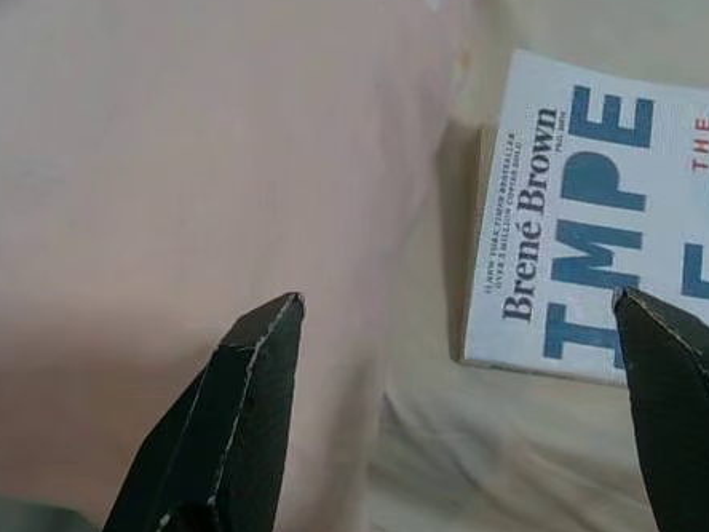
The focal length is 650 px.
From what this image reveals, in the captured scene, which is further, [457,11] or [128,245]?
[457,11]

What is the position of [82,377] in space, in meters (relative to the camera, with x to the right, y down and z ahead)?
(-0.074, 0.030, 0.181)

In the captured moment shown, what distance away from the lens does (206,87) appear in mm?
197

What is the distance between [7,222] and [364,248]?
10.6 cm

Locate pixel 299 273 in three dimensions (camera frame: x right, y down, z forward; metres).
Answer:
(-0.016, 0.002, 0.199)

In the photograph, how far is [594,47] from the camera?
408mm

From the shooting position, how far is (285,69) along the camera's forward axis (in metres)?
0.211

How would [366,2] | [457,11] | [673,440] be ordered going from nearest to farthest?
[673,440], [366,2], [457,11]

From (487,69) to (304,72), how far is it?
8.20 inches

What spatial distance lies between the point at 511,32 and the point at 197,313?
318 millimetres

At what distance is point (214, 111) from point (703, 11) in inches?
15.33

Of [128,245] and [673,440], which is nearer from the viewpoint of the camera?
[673,440]

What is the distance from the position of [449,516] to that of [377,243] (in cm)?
16.5

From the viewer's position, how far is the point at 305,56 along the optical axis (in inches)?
8.54

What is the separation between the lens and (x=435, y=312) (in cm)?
28.8

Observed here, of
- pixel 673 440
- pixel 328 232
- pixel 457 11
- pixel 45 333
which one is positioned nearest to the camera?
pixel 673 440

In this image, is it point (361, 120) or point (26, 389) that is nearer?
point (26, 389)

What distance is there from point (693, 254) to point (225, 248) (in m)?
0.207

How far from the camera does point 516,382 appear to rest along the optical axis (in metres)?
0.277

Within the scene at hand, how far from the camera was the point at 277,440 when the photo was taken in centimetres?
9.8

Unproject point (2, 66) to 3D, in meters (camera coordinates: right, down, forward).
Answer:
(-0.097, -0.055, 0.180)

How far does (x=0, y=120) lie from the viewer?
0.175 metres

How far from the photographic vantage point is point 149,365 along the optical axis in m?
0.181
